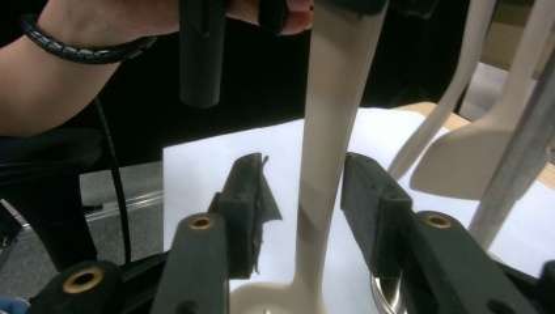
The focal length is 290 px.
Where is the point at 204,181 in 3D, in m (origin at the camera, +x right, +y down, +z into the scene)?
(-0.111, 0.037, 0.437)

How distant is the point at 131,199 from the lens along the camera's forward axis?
122.0 centimetres

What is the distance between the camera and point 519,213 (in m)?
0.356

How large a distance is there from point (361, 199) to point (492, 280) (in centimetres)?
3.7

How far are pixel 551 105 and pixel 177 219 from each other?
0.375m

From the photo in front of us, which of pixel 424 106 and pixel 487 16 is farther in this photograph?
pixel 424 106

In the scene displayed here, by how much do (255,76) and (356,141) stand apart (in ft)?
1.608

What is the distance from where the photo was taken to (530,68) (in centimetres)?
19.1

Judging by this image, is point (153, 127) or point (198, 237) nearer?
point (198, 237)

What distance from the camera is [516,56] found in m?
0.195

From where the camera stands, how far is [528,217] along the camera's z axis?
350 millimetres

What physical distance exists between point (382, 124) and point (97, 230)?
1.176 meters

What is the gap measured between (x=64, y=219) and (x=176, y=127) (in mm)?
579

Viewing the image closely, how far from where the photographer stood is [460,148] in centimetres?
22.9

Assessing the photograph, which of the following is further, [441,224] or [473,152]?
[473,152]

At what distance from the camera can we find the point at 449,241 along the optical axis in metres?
0.061

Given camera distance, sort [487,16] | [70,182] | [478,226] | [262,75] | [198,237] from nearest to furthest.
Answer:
[198,237] < [487,16] < [478,226] < [70,182] < [262,75]

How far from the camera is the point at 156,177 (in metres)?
1.332

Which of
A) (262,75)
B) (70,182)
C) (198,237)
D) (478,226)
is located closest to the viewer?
(198,237)

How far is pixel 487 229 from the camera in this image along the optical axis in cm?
21.4

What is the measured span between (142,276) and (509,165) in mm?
221

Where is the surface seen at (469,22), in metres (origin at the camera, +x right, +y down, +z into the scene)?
(0.114, -0.080, 0.168)

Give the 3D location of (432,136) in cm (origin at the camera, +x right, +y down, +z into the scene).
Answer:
(12.5, -1.6, 22.7)
